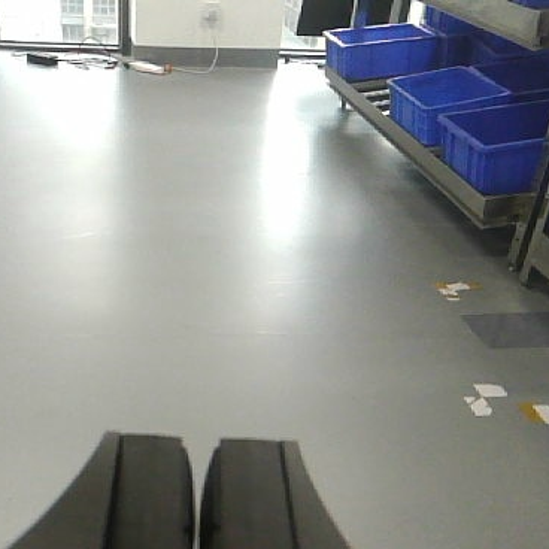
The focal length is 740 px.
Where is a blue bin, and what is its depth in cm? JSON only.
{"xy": [378, 51], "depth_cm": 341.6}
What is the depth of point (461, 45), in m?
3.343
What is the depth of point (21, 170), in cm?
284.8
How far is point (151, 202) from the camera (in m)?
2.628
